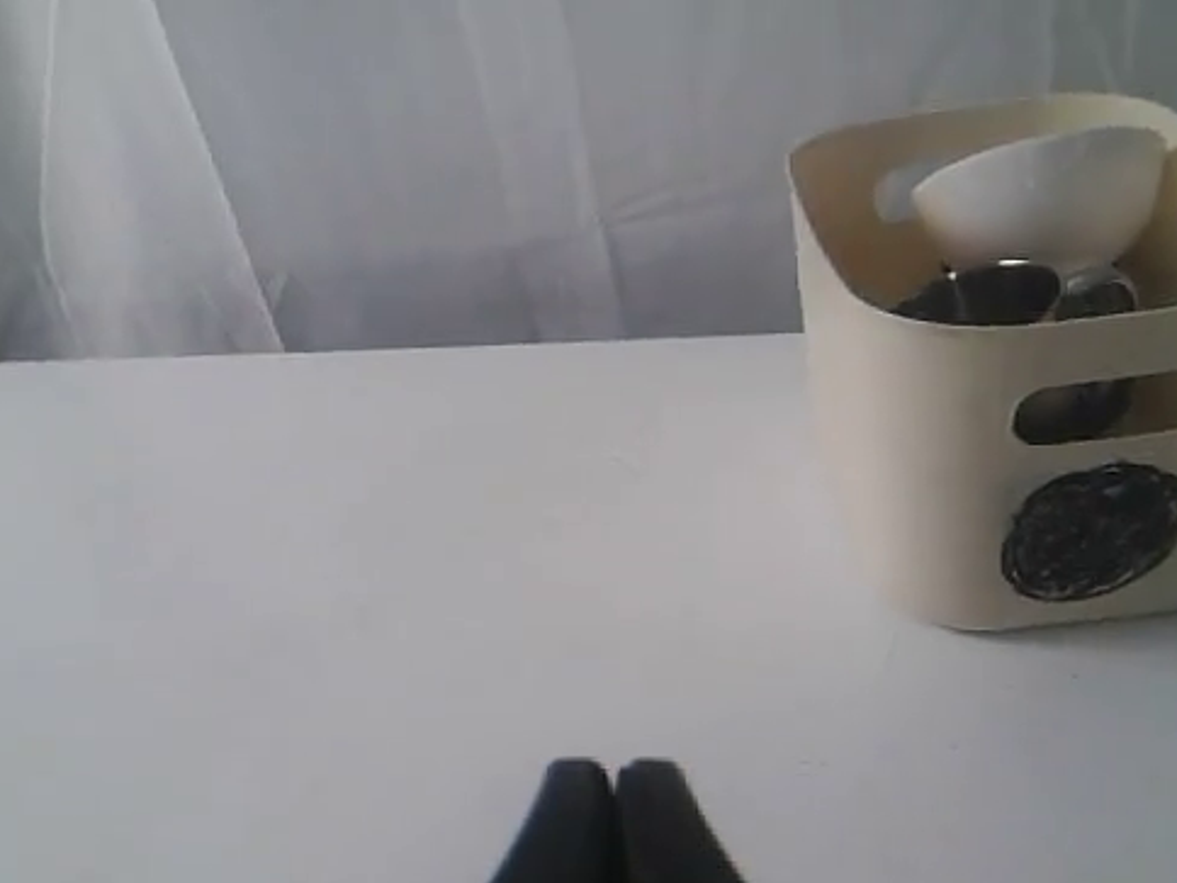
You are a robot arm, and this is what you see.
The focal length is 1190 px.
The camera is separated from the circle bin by 440 millimetres.
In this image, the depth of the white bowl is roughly 497 millimetres.
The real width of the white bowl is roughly 56 millimetres.
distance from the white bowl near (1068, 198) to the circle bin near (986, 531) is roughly 157 millimetres
